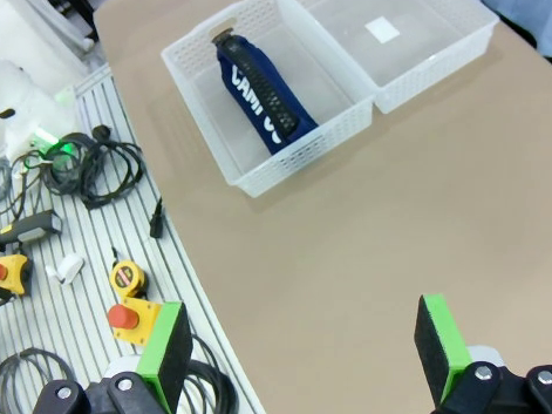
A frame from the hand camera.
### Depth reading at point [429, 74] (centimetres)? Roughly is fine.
52 cm

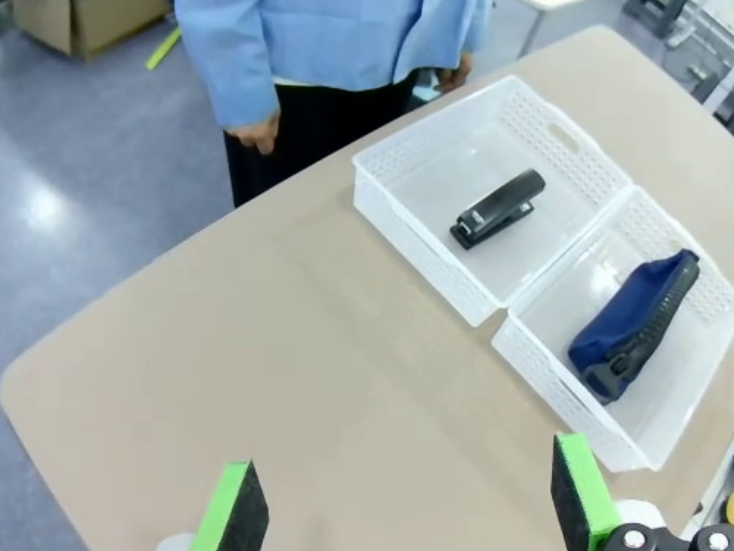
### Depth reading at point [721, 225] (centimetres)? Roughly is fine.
72 cm

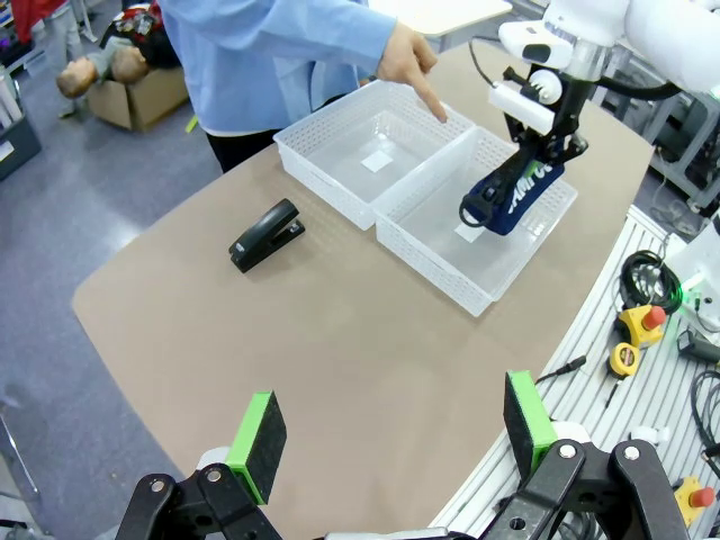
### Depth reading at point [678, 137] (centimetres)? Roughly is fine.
208 cm

